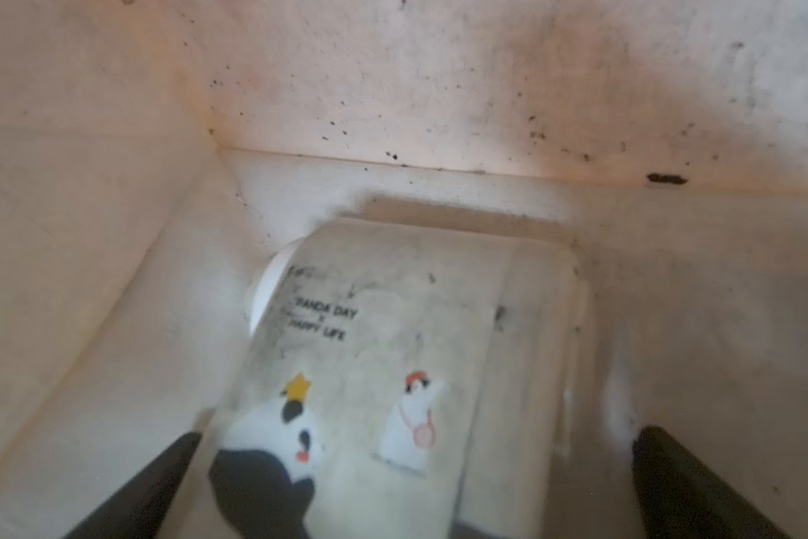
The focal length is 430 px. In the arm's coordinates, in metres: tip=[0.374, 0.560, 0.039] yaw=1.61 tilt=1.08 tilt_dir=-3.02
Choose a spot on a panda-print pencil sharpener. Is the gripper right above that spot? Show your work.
Panda-print pencil sharpener: at (383, 370)
Spot straight below the gripper: (422, 461)
Gap right in the picture ≈ -0.005 m
Gap up in the picture ≈ 0.012 m
Picture right, in the arm's axes = (cos(yaw), sin(yaw)) = (cos(1.61), sin(1.61)) = (-0.039, 0.999)
Picture up, in the arm's axes = (-sin(yaw), cos(yaw)) = (-0.999, -0.039)
Move = gap right · picture right + gap up · picture up = -0.005 · (-0.039, 0.999) + 0.012 · (-0.999, -0.039) = (-0.012, -0.005) m
Target = tip + move = (0.374, 0.560) + (-0.012, -0.005) = (0.362, 0.555) m
Distance to move = √((-0.012)² + (-0.005)²) = 0.013 m
Lined up (within 0.02 m)? 0.013 < 0.02, so yes
